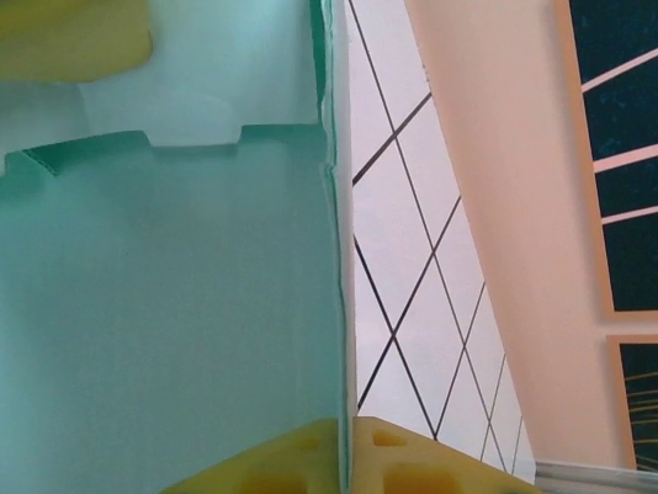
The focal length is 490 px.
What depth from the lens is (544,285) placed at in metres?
0.511

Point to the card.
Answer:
(136, 333)

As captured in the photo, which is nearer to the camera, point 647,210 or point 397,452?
point 397,452

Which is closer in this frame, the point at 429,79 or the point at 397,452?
the point at 397,452

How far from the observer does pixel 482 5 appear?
0.401 metres

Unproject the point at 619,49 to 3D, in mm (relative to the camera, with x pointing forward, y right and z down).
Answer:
(380, 227, -154)

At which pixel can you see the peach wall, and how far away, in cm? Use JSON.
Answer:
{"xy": [493, 148], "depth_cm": 45.8}

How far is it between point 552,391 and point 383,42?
457mm

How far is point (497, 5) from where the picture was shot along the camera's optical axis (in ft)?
1.304

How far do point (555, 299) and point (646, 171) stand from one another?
0.522 ft

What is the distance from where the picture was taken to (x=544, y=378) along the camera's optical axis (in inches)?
22.62

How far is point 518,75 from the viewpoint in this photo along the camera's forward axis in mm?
418

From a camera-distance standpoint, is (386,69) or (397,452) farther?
(386,69)

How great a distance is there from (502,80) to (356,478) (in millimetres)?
426

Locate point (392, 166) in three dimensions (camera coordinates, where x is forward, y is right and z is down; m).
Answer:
(0.342, 0.044, -0.056)

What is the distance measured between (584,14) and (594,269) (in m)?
0.236

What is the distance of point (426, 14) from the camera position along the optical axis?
0.420 m

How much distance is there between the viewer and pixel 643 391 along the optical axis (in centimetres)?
53.0

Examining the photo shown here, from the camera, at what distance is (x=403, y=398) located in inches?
12.56
